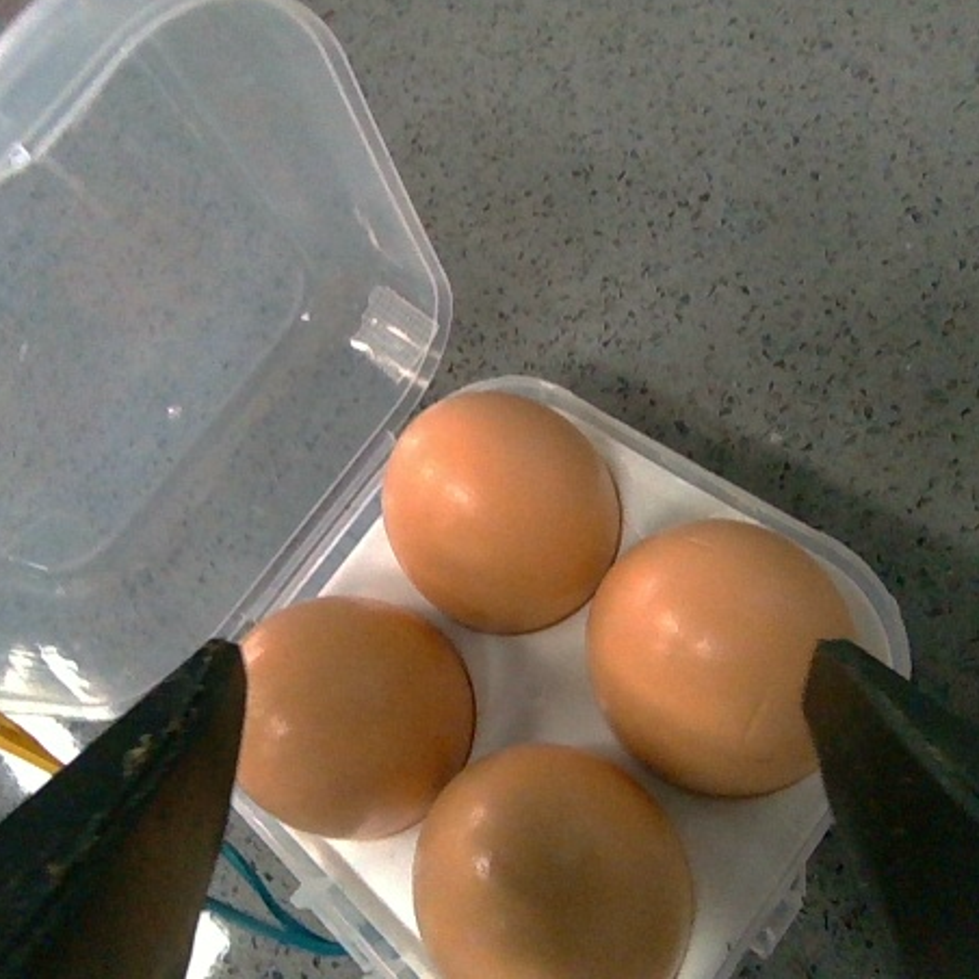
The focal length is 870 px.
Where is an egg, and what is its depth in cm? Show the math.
Pixel: (358, 702)
Endpoints: (352, 837), (361, 599)
Apparent size = sqrt((361 - 352)**2 + (837 - 599)**2) = 238 px
Physical size ~ 3.9 cm
Distance = focal length * physical size / apparent size = 870 * 3.9 / 238 = 14.3 cm
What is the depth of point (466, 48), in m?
0.272
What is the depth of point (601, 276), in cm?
22.0
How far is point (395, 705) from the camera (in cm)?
14.0
